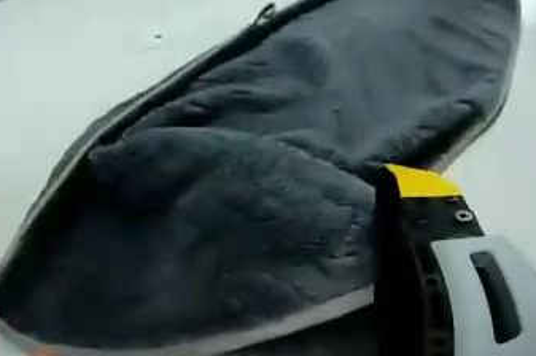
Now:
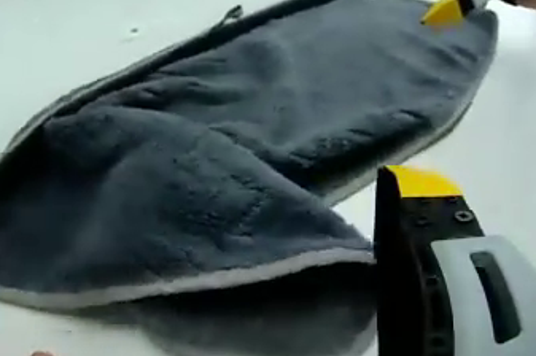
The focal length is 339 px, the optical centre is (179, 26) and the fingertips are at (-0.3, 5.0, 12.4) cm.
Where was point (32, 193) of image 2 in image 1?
[89, 235]
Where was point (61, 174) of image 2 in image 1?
[118, 211]
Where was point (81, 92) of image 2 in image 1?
[122, 113]
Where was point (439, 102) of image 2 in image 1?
[485, 88]
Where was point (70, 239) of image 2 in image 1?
[144, 285]
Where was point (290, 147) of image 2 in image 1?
[364, 152]
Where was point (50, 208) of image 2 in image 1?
[113, 252]
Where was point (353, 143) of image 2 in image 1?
[421, 140]
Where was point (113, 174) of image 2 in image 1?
[184, 206]
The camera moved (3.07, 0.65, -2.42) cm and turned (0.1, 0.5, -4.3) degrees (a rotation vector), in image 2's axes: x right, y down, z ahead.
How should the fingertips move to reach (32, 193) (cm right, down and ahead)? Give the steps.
Same point in image 1: (89, 235)
Lens distortion: too large to triangulate
Estimated depth ≈ 18.3 cm
Right of the camera ≈ -9.4 cm
Down from the camera ≈ 10.7 cm
Offset = (right, down, depth) − fingertips = (-9.4, 10.7, 18.3) − (-0.3, 5.0, 12.4) = (-9.1, 5.7, 5.9) cm
Between the fingers? no
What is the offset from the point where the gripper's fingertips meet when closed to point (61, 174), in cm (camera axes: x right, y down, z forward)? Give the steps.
Same point in image 1: (118, 211)
Lens distortion: too large to triangulate
Estimated depth ≈ 19.0 cm
Right of the camera ≈ -7.5 cm
Down from the camera ≈ 9.4 cm
Offset = (right, down, depth) − fingertips = (-7.5, 9.4, 19.0) − (-0.3, 5.0, 12.4) = (-7.2, 4.4, 6.6) cm
Between the fingers? no
